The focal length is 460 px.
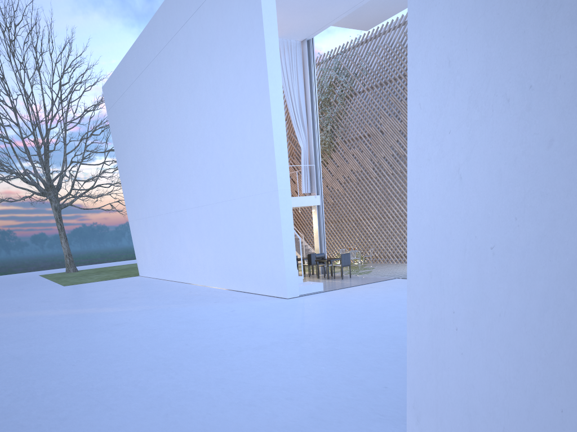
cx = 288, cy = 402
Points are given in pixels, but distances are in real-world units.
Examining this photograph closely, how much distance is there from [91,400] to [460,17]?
276 centimetres

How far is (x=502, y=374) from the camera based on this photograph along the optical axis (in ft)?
5.25

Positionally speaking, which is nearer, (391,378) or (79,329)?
(391,378)

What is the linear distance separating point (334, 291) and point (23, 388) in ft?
14.7

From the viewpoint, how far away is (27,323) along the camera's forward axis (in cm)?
655

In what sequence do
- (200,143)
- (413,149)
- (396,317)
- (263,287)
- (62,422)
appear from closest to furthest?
(413,149), (62,422), (396,317), (263,287), (200,143)

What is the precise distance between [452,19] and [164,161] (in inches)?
345

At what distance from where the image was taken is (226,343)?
428 centimetres

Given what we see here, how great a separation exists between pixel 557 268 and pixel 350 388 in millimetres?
1594

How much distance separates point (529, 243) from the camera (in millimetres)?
1400

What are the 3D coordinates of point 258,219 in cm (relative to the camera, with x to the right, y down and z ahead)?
(-42, -258, 653)

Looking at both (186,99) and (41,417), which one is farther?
(186,99)

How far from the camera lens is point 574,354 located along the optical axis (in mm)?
1373

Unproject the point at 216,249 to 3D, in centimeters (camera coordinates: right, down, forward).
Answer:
(-124, -263, 798)

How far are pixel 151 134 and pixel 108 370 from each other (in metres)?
7.41

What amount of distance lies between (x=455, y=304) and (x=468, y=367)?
238 mm

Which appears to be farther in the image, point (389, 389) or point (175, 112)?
point (175, 112)

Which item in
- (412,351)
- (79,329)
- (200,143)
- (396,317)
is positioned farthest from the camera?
(200,143)

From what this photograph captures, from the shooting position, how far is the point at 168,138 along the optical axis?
333 inches

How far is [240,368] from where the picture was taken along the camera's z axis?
349 cm

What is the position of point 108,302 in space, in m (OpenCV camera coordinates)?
(-3.07, -1.71, 7.91)

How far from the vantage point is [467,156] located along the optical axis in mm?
1494

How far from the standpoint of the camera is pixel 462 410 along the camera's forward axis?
1.79 meters
